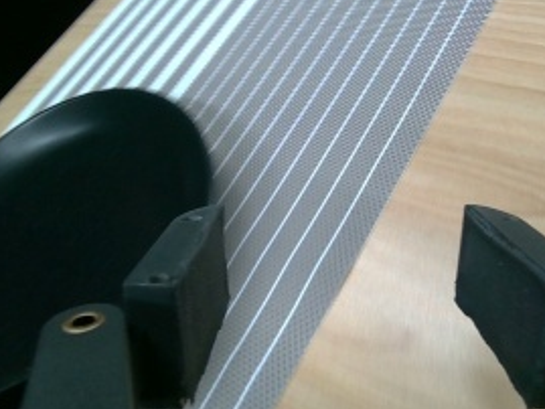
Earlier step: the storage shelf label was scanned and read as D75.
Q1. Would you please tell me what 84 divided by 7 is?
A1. It is 12.

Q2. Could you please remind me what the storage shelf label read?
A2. The storage shelf label read D75.

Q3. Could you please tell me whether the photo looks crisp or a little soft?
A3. A little soft and grainy

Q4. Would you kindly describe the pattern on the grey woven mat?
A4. It has pale stripes running along its length.

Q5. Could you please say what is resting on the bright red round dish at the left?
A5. The round dish is black, not red.

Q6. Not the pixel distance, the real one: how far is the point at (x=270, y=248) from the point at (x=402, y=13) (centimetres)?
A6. roughly 14.5 centimetres

